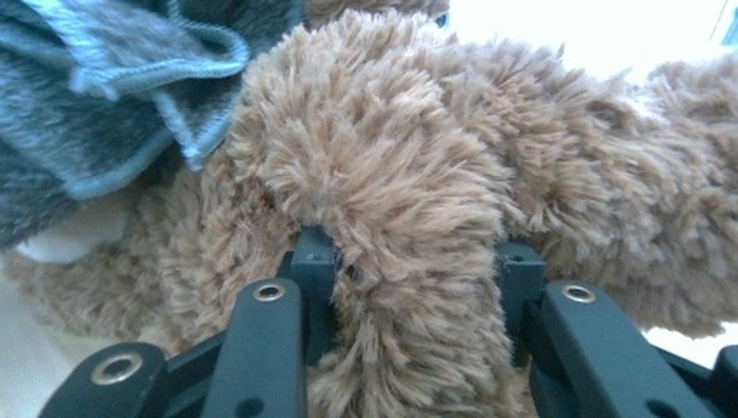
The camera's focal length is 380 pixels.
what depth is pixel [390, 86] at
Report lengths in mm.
The camera is 82 millimeters from pixel [390, 86].

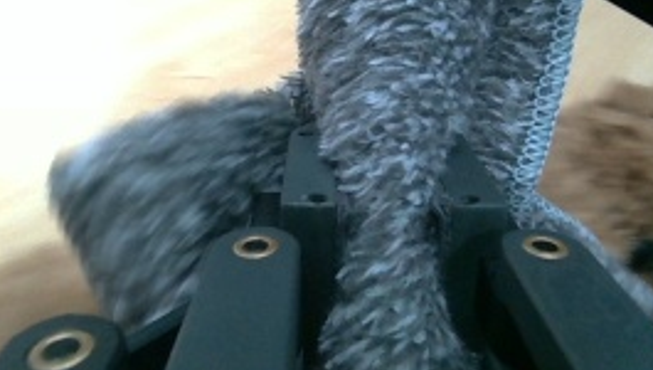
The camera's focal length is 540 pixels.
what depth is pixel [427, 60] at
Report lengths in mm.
The camera is 96 millimeters from pixel [427, 60].

